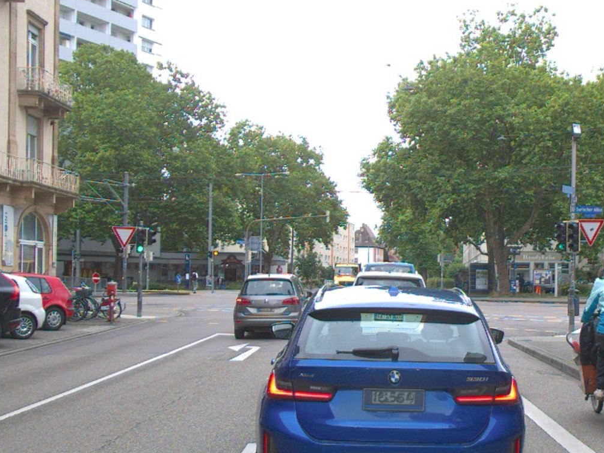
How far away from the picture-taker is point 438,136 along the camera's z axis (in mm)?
68471

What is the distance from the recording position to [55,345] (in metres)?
23.4

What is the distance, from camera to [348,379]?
18.7 feet

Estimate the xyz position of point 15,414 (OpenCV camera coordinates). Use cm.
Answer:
(-324, 204, 1140)

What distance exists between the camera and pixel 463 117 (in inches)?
2665

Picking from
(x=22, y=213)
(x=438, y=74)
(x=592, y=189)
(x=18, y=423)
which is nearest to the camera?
(x=18, y=423)

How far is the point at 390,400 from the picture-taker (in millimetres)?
5704

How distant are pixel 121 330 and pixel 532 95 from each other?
48.9 m

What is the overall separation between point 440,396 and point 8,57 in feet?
120

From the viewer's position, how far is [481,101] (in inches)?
2742

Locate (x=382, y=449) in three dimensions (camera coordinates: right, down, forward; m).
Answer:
(0.47, 1.24, 5.60)

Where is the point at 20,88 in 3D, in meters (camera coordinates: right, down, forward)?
(-11.15, -5.21, 40.51)

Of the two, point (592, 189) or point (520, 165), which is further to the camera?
point (520, 165)

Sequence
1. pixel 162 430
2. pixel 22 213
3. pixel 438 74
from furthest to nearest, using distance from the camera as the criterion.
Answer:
pixel 438 74 > pixel 22 213 > pixel 162 430

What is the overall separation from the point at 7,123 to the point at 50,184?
3.06 m

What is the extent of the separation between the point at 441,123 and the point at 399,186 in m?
5.94

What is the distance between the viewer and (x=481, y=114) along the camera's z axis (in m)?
68.5

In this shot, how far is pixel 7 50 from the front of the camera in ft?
129

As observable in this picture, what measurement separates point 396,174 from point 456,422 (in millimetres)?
66890

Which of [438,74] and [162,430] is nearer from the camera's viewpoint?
[162,430]

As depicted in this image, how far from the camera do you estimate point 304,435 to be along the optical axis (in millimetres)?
5830

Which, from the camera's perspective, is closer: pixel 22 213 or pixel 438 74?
pixel 22 213

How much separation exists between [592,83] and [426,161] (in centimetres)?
1269
